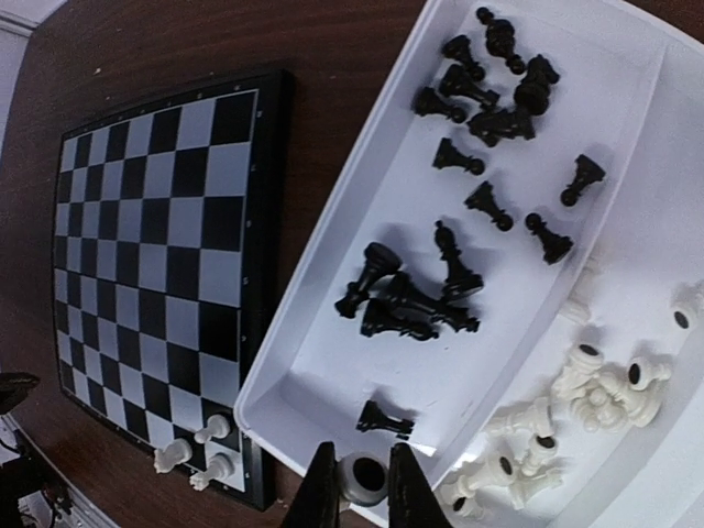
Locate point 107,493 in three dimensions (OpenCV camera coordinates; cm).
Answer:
(-29.4, 27.2, 31.1)

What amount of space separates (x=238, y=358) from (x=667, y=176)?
0.25 metres

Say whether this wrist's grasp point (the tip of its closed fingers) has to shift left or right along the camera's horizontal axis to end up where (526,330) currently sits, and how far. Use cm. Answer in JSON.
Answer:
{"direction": "right", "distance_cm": 7.8}

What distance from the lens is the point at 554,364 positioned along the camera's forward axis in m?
0.16

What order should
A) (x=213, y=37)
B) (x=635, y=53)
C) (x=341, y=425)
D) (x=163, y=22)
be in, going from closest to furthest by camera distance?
1. (x=635, y=53)
2. (x=341, y=425)
3. (x=213, y=37)
4. (x=163, y=22)

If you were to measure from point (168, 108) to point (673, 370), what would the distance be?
13.46 inches

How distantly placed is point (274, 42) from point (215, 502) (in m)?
0.34

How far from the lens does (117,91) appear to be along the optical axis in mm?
275

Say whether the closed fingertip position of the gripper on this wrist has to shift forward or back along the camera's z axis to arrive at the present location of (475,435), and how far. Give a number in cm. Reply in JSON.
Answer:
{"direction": "forward", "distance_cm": 5.3}

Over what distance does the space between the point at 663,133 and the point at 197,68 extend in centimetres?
30.0

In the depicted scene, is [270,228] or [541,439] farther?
[270,228]

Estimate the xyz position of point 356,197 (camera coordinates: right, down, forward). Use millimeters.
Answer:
(0, -29, 169)

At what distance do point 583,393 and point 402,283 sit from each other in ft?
0.34

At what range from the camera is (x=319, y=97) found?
201mm

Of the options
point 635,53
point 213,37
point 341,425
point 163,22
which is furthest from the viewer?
point 163,22

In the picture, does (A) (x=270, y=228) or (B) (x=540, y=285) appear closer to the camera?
(B) (x=540, y=285)

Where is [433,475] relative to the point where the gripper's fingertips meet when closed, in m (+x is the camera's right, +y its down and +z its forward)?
(0.036, 0.052, 0.069)

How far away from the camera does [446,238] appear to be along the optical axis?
169 millimetres

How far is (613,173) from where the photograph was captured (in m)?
0.13

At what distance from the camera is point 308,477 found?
73mm

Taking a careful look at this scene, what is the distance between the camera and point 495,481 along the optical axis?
152mm

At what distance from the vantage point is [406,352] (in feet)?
0.60

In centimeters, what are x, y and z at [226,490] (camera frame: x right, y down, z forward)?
(-9.2, 16.0, 21.6)

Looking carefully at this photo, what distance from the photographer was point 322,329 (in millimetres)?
199

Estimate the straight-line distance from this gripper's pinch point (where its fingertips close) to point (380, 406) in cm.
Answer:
10.0

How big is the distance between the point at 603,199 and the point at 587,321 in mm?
58

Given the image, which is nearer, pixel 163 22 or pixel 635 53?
pixel 635 53
